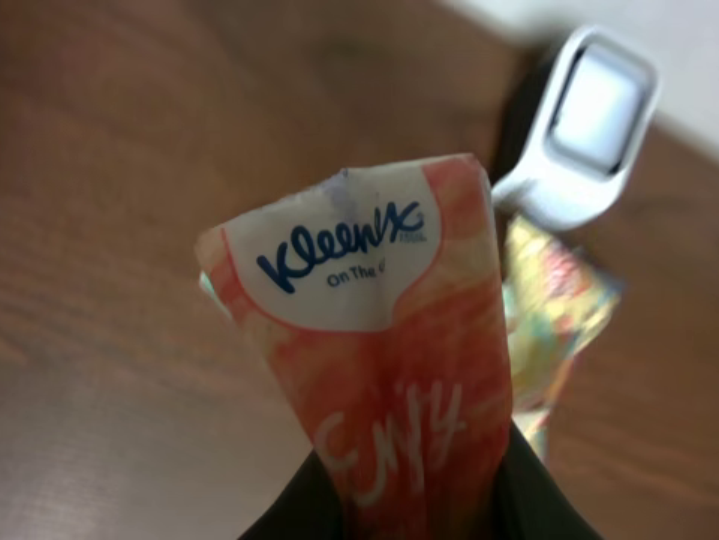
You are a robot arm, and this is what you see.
The spot at x=460, y=387 or the spot at x=17, y=72: which one is nearer the camera?
Answer:
Of the spot at x=460, y=387 and the spot at x=17, y=72, nearest the camera position is the spot at x=460, y=387.
I'm trying to tell which is farther from the camera, the spot at x=8, y=143 or the spot at x=445, y=311.
Answer:
Of the spot at x=8, y=143 and the spot at x=445, y=311, the one with the larger depth is the spot at x=8, y=143.
How far does the camera sit from the spot at x=113, y=299? (Unit: cm)
Answer:
The distance from the camera to the spot at x=113, y=299 is 30.4 centimeters.
Q: distance between the spot at x=113, y=299 and the spot at x=614, y=59? (Unit: cm)
Answer:
The distance separating the spot at x=113, y=299 and the spot at x=614, y=59 is roughly 36.3 centimeters.
